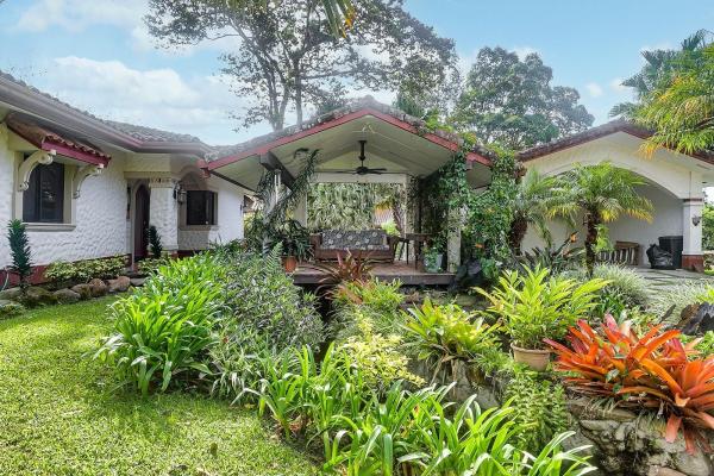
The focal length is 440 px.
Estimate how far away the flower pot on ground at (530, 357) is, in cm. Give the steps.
Opposite edges: (512, 355), (550, 361)
Physical span ≈ 36.9 cm
Apparent span = √((550 - 512)² + (361 - 355)²) = 38 px
Depth = focal length · physical span / apparent span = 440 · 36.9 / 38 = 427.3 cm
